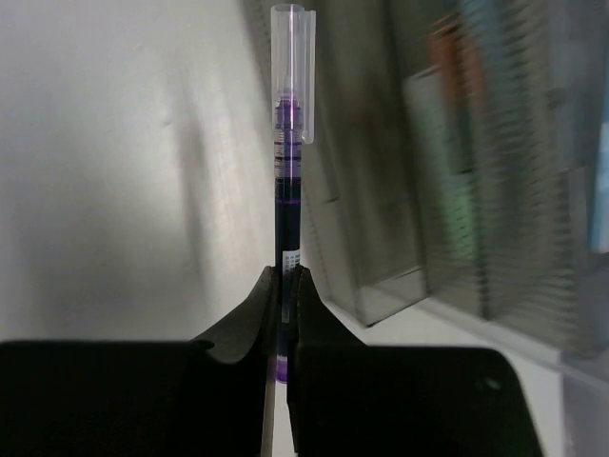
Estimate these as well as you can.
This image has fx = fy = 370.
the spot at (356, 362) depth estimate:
3 cm
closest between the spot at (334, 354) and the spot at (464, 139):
the spot at (334, 354)
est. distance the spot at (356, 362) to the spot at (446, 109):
18 cm
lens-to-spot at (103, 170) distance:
22 cm
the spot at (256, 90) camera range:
25 cm
